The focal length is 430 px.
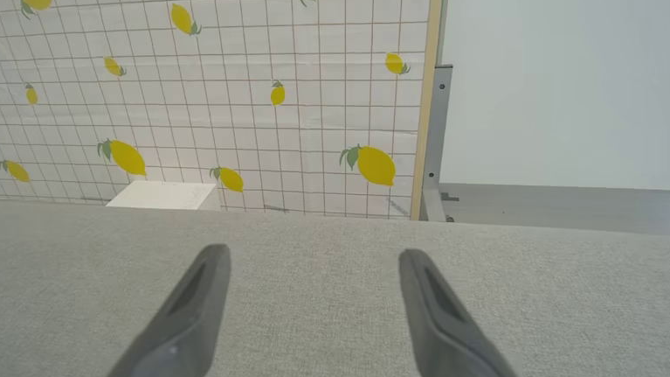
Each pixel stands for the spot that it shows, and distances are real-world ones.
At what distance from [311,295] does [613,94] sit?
94.1 cm

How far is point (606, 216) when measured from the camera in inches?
43.88

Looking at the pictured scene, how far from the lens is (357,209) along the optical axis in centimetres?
98.6

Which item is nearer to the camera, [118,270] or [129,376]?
[129,376]

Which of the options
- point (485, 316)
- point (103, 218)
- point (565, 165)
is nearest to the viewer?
point (485, 316)

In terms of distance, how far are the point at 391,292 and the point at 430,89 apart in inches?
23.33

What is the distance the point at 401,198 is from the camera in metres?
0.958

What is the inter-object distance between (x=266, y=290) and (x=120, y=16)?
765 millimetres

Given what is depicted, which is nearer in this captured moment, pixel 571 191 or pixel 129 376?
pixel 129 376

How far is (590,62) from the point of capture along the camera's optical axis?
37.97 inches

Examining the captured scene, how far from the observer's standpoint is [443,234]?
16.84 inches

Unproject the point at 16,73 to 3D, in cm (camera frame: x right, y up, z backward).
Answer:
(-72.0, 26.3, -93.3)

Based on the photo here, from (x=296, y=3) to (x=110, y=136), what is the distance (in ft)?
1.738

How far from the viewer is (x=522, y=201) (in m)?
1.126

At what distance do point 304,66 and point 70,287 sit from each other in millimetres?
628

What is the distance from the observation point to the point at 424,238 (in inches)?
16.56

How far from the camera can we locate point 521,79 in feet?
3.262

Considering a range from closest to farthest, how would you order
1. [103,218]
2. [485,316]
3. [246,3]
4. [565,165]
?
1. [485,316]
2. [103,218]
3. [246,3]
4. [565,165]

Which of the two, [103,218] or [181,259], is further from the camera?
[103,218]

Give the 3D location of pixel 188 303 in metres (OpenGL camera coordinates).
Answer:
(-0.030, -0.024, -0.086)

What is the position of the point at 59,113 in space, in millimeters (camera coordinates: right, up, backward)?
(-640, 177, -970)

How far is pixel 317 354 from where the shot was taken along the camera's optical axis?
281mm

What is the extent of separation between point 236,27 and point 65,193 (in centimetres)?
65.5
